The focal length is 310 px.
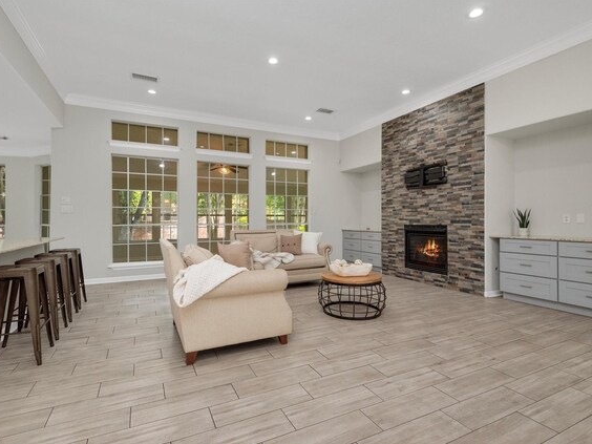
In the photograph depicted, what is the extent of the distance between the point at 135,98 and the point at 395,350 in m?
5.49

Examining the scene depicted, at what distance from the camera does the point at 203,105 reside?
223 inches

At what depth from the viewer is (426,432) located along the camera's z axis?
1.63m

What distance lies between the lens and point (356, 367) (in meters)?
2.34

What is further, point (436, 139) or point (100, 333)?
point (436, 139)

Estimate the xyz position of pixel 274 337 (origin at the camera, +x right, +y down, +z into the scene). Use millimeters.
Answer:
(-207, 1097, 2937)

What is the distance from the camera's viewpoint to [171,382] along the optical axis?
213 centimetres

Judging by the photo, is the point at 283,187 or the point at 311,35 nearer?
the point at 311,35

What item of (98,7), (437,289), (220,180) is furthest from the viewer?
(220,180)

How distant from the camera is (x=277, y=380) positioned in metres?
2.16

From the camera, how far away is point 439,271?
5.21 metres

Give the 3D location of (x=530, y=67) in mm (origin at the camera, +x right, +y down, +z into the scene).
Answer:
(2978, -1960, 4000)

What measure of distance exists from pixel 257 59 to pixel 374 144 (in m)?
3.38

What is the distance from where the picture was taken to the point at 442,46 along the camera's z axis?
387 centimetres

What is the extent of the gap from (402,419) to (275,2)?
357 cm

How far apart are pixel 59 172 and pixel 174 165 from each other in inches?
73.4

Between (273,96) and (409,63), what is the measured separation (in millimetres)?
2203

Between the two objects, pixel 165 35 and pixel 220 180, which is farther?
pixel 220 180

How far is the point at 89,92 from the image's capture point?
5027 millimetres

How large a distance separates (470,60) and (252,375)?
15.3 feet

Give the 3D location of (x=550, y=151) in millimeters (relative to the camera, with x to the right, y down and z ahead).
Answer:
(3528, -975, 4373)

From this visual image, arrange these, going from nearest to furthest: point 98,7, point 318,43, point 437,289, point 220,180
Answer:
1. point 98,7
2. point 318,43
3. point 437,289
4. point 220,180

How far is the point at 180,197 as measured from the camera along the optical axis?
5.98 m
